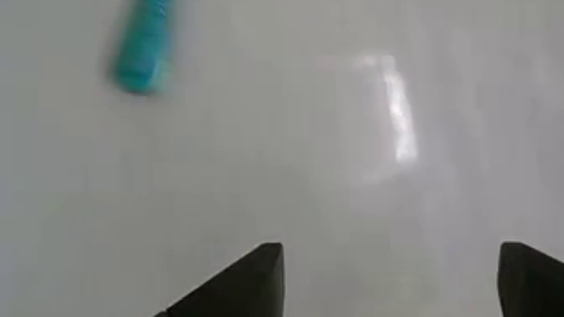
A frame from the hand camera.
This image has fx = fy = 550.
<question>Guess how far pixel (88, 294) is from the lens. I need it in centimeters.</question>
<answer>Around 20.0 centimeters.</answer>
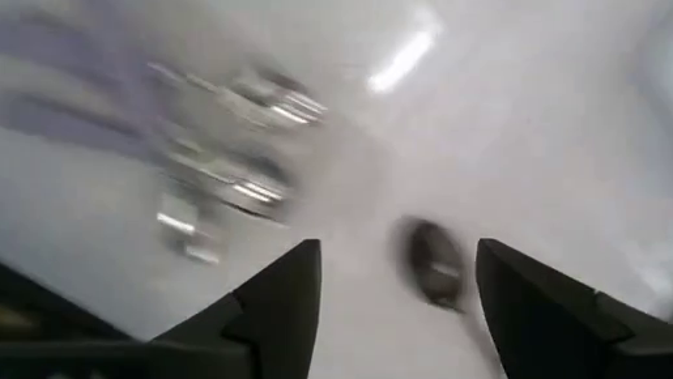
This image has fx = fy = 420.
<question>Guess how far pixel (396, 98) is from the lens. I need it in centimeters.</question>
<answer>Around 23.7 centimeters.</answer>
